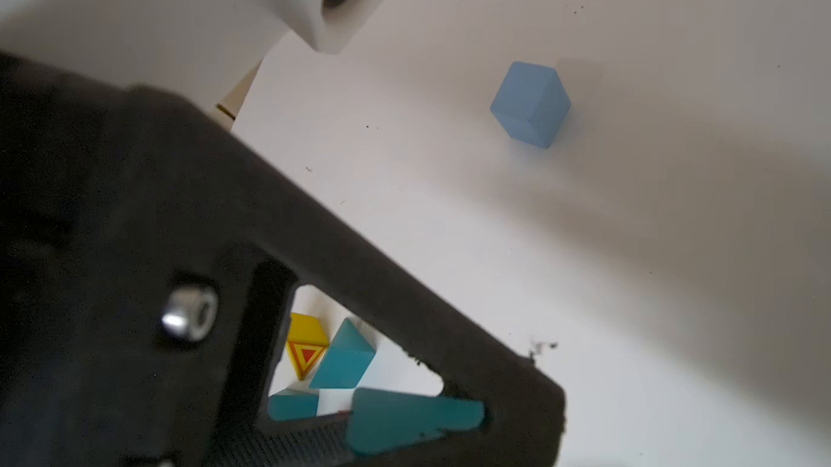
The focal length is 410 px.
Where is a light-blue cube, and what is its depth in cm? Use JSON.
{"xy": [532, 103], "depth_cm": 21.6}
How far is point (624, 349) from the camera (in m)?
0.20
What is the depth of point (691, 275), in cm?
18.7
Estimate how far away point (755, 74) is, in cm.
19.1
